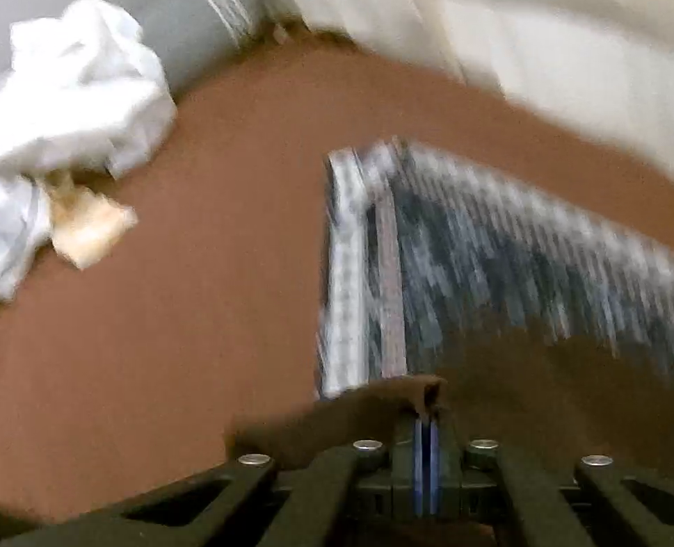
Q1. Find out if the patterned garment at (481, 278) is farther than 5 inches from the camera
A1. yes

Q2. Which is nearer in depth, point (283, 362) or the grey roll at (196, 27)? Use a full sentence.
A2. Checking point (283, 362) against the grey roll at (196, 27), the one with less depth is point (283, 362).

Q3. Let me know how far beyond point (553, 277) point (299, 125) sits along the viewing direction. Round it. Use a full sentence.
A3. The front-to-back separation from point (553, 277) back to point (299, 125) is 9 inches.

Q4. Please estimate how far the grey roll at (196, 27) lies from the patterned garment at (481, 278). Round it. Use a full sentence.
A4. The Euclidean distance from the grey roll at (196, 27) to the patterned garment at (481, 278) measures 27 inches.

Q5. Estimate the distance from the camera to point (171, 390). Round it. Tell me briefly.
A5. The camera depth at point (171, 390) is 14 inches.

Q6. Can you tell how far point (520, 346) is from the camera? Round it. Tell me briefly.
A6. Point (520, 346) sits 11 inches from the camera.

